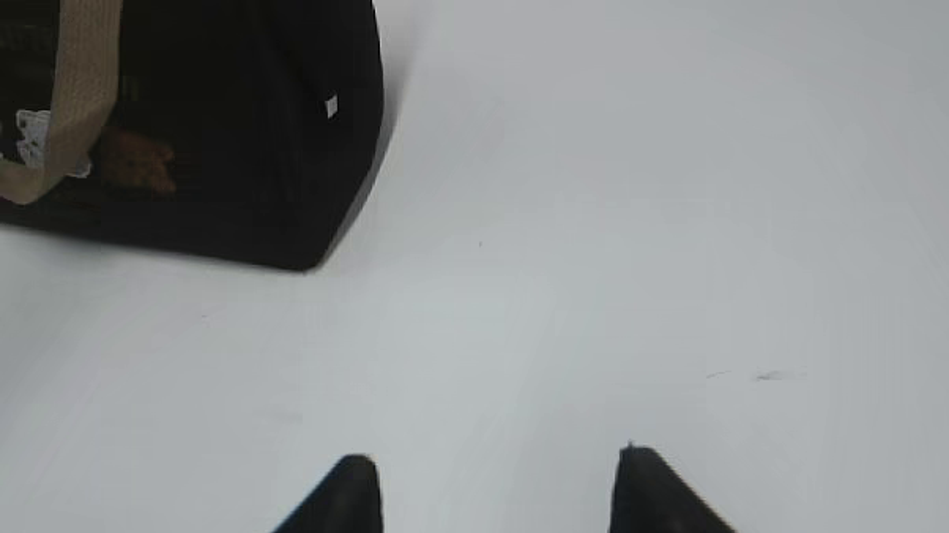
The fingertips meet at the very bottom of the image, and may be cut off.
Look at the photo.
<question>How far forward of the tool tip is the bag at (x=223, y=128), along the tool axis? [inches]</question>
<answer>About 12.2 in.</answer>
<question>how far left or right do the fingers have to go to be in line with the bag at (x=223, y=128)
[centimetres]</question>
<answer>Left: 13.5 cm.</answer>
